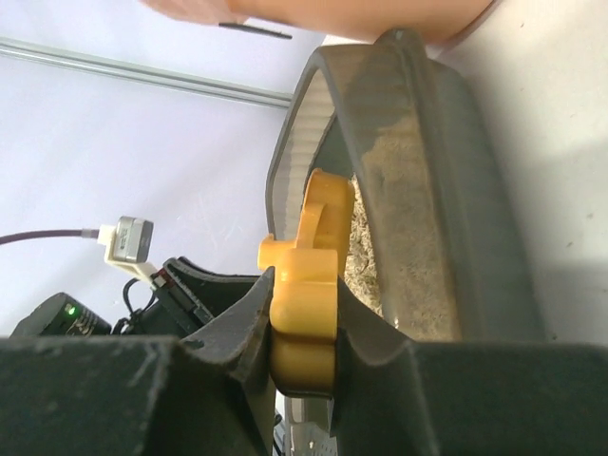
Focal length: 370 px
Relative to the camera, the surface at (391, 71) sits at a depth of 23 centimetres.
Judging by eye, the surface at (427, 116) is 21 centimetres from the camera.
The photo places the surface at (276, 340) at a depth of 9 centimetres.
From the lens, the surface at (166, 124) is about 88 centimetres away.
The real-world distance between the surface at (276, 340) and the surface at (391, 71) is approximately 20 centimetres.
